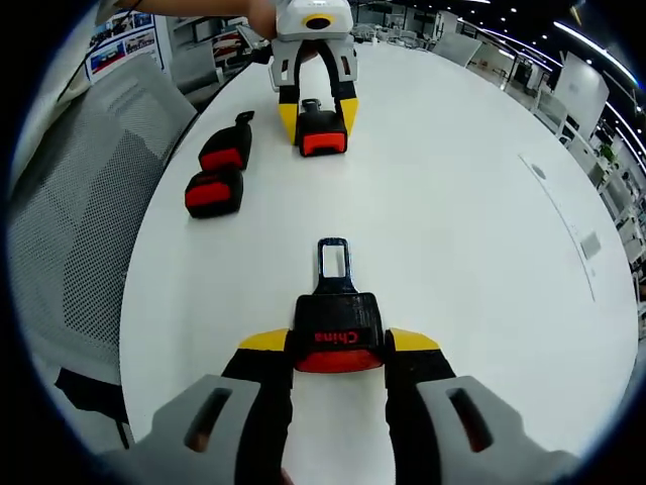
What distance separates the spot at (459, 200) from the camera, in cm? 19.9 cm.
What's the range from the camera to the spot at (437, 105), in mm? 339 mm.
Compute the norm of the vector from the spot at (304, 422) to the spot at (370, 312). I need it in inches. 3.4 in.
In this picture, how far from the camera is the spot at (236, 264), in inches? 6.1 in.
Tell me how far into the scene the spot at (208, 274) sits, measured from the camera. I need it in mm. 148 mm.
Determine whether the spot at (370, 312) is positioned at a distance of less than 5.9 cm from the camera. No.
